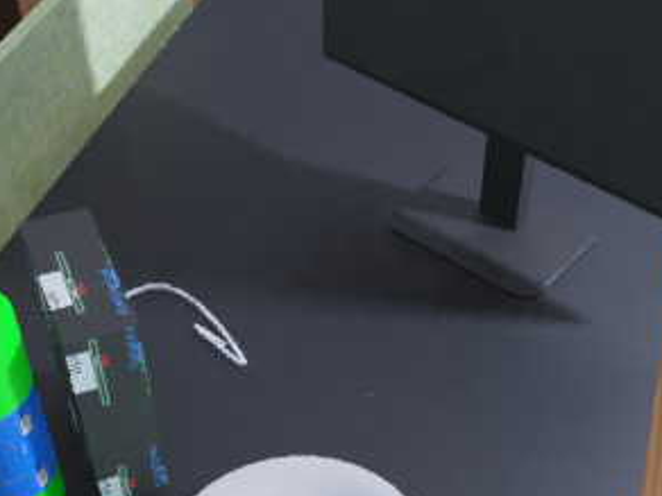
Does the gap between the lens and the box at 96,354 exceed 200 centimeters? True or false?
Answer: False.
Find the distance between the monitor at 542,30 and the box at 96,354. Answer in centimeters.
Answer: Approximately 56.7 centimeters.
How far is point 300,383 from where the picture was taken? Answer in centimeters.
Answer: Approximately 121.4 centimeters.
